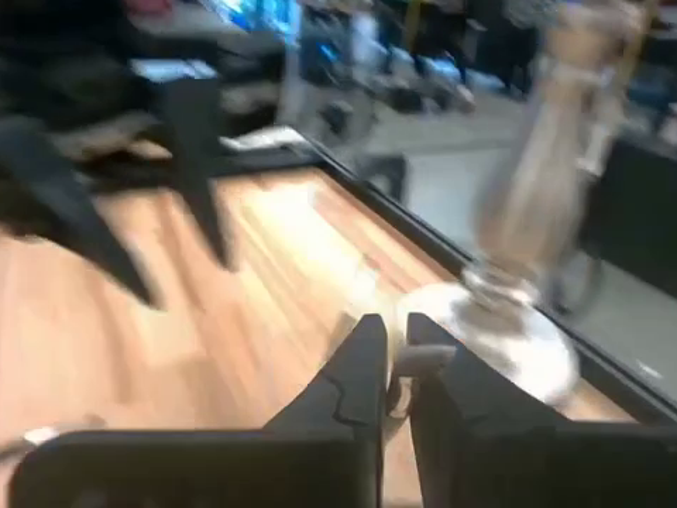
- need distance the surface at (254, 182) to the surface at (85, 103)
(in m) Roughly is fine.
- 0.44 m
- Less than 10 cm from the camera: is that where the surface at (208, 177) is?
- No
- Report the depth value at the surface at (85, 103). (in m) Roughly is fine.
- 0.19 m
